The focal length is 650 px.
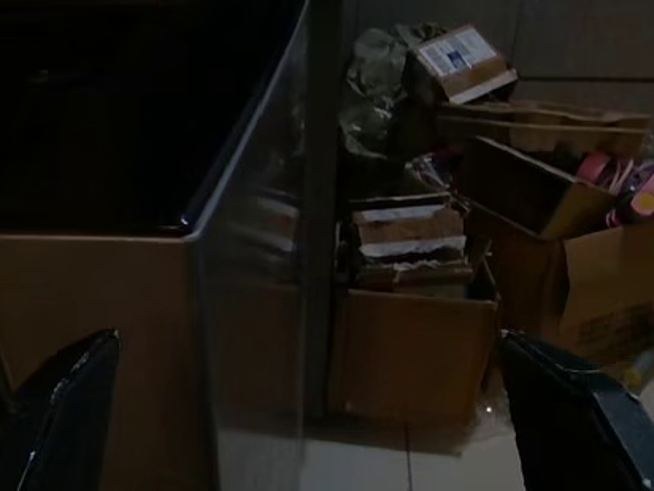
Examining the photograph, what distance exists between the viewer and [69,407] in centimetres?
8.1

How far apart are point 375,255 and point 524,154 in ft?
1.095

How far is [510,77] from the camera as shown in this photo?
1277mm

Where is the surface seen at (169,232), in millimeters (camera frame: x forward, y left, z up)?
(168, 41, 3)

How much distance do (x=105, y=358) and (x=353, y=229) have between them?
0.900 m

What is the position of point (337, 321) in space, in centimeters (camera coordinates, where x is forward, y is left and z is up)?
(98.2, -1.6, -11.7)

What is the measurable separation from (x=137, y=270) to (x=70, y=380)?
0.291 ft

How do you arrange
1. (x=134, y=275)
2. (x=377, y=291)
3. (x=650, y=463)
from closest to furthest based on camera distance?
(x=650, y=463) → (x=134, y=275) → (x=377, y=291)

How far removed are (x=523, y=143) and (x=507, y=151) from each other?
7.4 cm

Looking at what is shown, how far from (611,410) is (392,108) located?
4.336ft

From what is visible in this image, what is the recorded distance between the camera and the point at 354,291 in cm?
96.0

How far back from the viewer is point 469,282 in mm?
998

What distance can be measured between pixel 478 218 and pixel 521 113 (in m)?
0.188

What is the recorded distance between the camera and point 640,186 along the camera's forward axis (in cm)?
105.7

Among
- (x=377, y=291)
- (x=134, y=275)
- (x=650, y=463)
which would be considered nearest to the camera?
(x=650, y=463)

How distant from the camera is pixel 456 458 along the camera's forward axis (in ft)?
3.428

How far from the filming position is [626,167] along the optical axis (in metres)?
1.106

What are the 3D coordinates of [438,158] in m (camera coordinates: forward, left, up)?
(1.277, -0.213, 0.163)

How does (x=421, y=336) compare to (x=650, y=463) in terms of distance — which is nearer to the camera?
(x=650, y=463)

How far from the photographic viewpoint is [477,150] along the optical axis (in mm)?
1096

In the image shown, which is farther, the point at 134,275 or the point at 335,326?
the point at 335,326

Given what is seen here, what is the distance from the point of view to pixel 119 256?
0.555 ft

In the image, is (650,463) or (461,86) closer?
(650,463)
